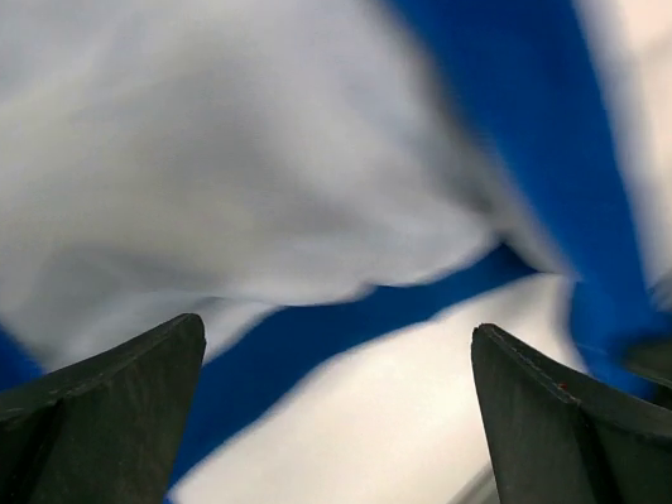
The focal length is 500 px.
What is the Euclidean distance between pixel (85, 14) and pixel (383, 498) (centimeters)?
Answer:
approximately 27.0 centimeters
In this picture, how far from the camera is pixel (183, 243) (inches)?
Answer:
approximately 7.8 inches
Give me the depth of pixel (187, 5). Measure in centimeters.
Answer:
approximately 19.3 centimeters
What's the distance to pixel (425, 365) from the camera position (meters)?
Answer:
approximately 0.285 meters
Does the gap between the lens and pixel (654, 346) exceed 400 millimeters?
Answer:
no
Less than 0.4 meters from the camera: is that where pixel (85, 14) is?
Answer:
yes
